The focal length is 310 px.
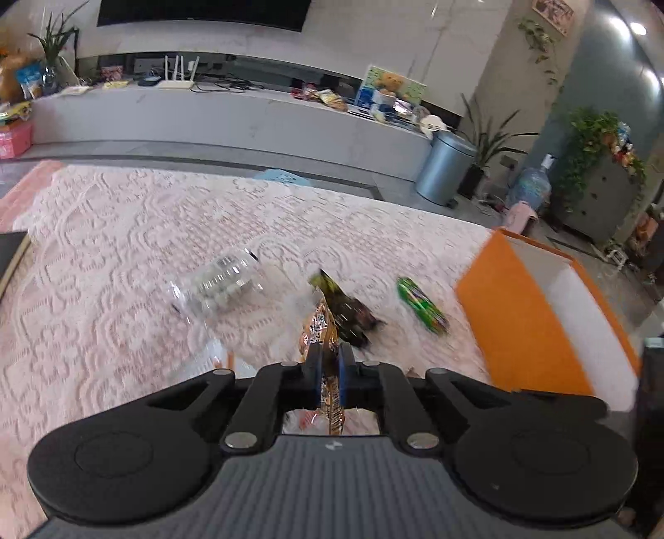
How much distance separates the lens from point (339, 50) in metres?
1.404

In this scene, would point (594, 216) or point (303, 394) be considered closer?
point (303, 394)

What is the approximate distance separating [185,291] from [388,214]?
1.231ft

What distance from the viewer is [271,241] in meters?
0.391

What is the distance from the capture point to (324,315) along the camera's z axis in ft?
0.476

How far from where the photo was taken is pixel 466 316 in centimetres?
39.3

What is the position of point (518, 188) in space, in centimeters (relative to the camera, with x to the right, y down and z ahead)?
(149.9, -72.2, 209.1)

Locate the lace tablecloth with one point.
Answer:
[124,257]

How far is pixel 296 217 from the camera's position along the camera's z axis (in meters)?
0.443

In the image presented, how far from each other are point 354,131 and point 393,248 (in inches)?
51.91

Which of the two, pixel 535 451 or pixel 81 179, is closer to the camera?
pixel 535 451

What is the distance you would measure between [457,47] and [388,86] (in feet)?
1.845

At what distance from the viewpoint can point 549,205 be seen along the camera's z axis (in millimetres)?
2251

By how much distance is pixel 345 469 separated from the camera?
52 millimetres

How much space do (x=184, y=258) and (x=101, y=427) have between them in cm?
30.3

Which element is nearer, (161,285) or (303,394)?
(303,394)

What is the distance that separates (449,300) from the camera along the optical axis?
0.409 m

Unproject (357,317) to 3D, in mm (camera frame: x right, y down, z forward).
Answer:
(25, 39, 303)
